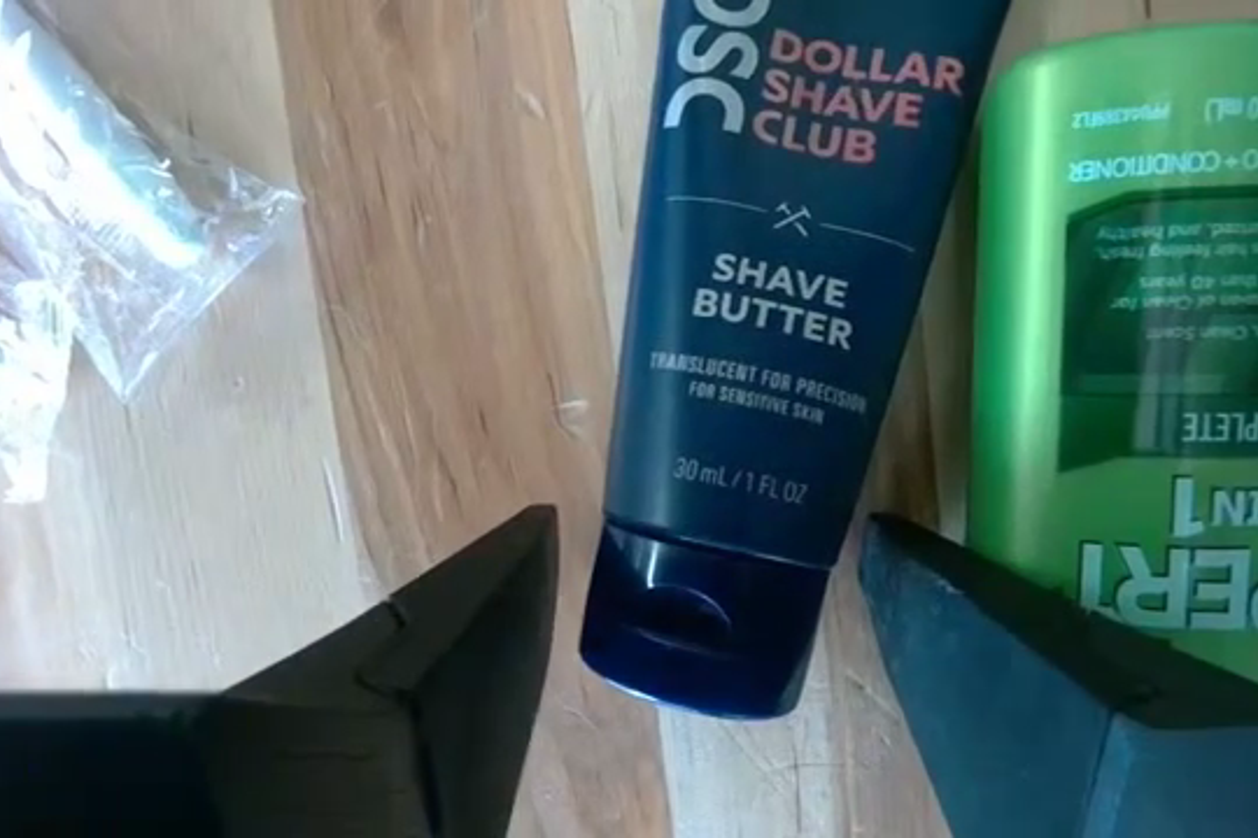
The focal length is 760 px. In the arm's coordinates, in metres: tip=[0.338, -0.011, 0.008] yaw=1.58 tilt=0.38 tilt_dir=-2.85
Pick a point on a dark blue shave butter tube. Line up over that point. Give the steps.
Dark blue shave butter tube: pixel (816, 91)
Spot straight below the gripper: (717, 558)
Error right in the picture: about 0.013 m
Error up in the picture: about 0.059 m
Picture right, in the arm's axes = (cos(yaw), sin(yaw)) = (cos(1.58), sin(1.58)) = (-0.009, 1.000)
Picture up, in the arm's axes = (-sin(yaw), cos(yaw)) = (-1.000, -0.009)
Move = error right * picture right + error up * picture up = 0.013 * (-0.009, 1.000) + 0.059 * (-1.000, -0.009) = (-0.059, 0.012) m
Target = tip + move = (0.338, -0.011) + (-0.059, 0.012) = (0.279, 0.001) m
Distance to move = sqrt((-0.059)^2 + 0.012^2) = 0.060 m
Lined up before the move (within 0.02 m)? 0.060 >= 0.02, so no
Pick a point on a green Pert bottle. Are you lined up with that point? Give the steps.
Green Pert bottle: pixel (1172, 187)
Spot straight below the gripper: (717, 558)
Error right in the picture: about 0.047 m
Error up in the picture: about 0.044 m
Picture right, in the arm's axes = (cos(yaw), sin(yaw)) = (cos(1.58), sin(1.58)) = (-0.009, 1.000)
Picture up, in the arm's axes = (-sin(yaw), cos(yaw)) = (-1.000, -0.009)
Move = error right * picture right + error up * picture up = 0.047 * (-0.009, 1.000) + 0.044 * (-1.000, -0.009) = (-0.044, 0.047) m
Target = tip + move = (0.338, -0.011) + (-0.044, 0.047) = (0.294, 0.036) m
Distance to move = sqrt((-0.044)^2 + 0.047^2) = 0.064 m
Lined up (within 0.02 m)? 0.064 >= 0.02, so no
